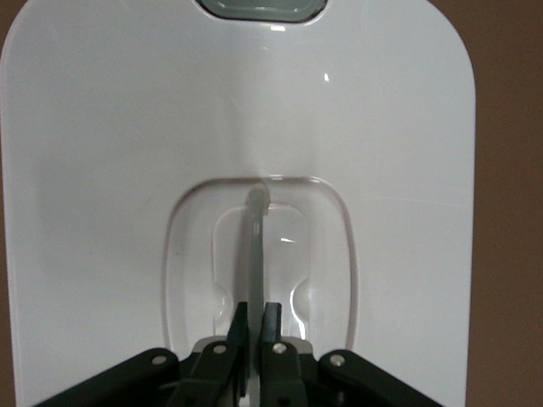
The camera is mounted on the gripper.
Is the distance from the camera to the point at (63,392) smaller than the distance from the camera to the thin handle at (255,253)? Yes.
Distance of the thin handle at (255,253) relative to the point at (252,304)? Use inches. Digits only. 0.9
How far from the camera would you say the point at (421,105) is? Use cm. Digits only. 17.2
